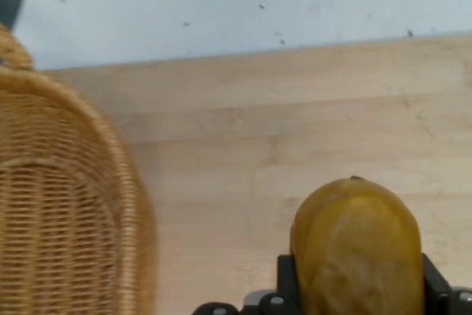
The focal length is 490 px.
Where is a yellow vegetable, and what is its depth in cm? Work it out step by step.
Location: (359, 266)
Edge pixels: (296, 271), (422, 265)
Size in the image = sqrt((422 - 296)^2 + (271 - 265)^2) = 126 px
True size: about 3.9 cm
Distance = focal length * true size / size in the image = 490 * 3.9 / 126 = 15.2 cm
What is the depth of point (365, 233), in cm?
15.1
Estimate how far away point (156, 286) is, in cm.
34.6
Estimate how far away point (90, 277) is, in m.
0.347
